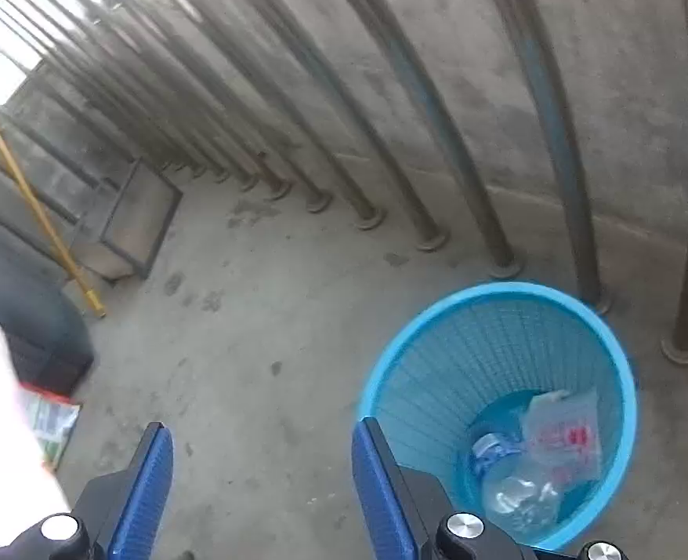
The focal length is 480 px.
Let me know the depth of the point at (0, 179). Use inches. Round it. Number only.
51
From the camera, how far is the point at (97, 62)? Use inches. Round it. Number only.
43
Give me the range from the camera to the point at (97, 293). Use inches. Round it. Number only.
52
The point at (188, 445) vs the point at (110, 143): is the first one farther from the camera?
no
